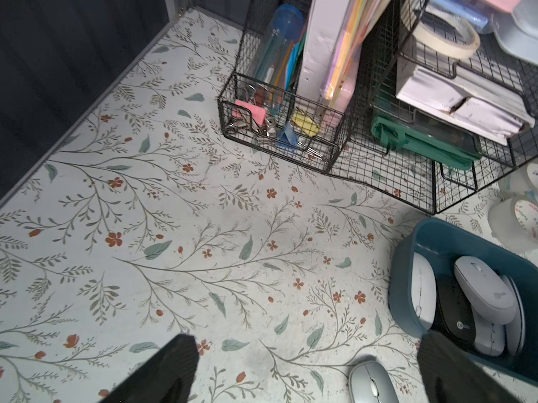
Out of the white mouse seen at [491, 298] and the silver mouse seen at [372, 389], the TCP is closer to the silver mouse.
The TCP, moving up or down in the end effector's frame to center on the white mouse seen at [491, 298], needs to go 17 cm down.
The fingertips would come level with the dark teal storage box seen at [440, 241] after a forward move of 26 cm.
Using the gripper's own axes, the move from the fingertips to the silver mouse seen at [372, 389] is 8 cm right, 22 cm down and 10 cm forward.
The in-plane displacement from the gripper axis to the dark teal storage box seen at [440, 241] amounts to 22 cm right and 13 cm down.
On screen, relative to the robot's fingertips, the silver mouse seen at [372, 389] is lower.
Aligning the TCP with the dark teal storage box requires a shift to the right.
